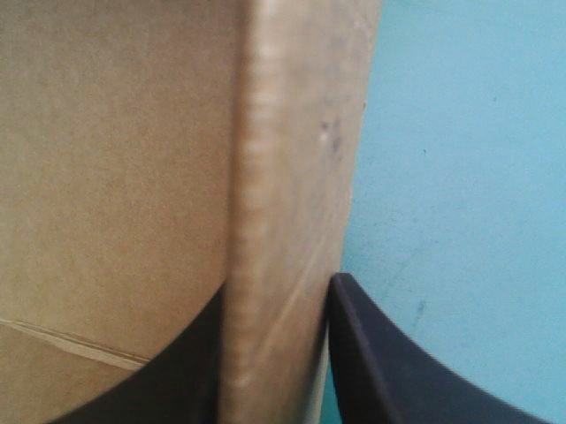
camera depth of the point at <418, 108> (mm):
441
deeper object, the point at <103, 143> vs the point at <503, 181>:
point at <503, 181>
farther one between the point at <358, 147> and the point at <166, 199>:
point at <358, 147>
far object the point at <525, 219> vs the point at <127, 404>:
point at <525, 219>
